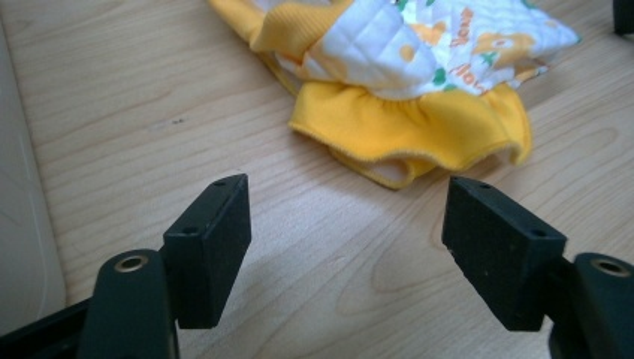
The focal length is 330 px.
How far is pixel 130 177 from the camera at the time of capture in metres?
0.133

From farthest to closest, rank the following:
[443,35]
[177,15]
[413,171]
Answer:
[177,15] → [443,35] → [413,171]

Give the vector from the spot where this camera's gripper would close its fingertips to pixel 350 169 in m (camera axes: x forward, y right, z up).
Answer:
(0.028, 0.005, 0.012)

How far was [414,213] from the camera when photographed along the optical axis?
133 mm

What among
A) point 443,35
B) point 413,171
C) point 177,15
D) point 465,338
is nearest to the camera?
point 465,338

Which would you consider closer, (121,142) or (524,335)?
(524,335)

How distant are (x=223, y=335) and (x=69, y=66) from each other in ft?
0.519

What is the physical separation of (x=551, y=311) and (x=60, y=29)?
0.824ft

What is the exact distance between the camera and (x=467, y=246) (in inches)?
3.35

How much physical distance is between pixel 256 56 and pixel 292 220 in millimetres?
102

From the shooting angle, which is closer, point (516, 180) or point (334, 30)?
point (334, 30)

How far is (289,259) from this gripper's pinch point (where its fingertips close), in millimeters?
30

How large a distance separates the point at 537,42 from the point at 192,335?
194mm

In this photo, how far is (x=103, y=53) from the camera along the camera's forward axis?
17.3cm

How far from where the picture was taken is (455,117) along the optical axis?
123 millimetres

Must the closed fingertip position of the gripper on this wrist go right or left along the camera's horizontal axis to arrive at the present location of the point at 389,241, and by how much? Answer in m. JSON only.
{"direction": "right", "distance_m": 0.018}

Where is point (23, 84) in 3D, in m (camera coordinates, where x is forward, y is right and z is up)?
(0.156, -0.143, 0.046)

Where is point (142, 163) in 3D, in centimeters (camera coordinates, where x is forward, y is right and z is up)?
(13.7, -7.4, 0.7)

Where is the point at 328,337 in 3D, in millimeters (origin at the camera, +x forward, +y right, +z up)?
(107, 4, -52)

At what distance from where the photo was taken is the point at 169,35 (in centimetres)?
18.5

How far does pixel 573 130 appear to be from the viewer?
0.542 ft

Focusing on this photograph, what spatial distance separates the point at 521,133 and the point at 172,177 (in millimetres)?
150

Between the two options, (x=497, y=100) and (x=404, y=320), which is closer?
(x=404, y=320)

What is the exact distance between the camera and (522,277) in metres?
0.066

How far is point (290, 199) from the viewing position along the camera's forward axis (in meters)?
0.132

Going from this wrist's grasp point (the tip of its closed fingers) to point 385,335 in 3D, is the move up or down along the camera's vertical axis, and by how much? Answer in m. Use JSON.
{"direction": "down", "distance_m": 0.045}

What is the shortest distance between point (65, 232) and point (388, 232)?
121mm
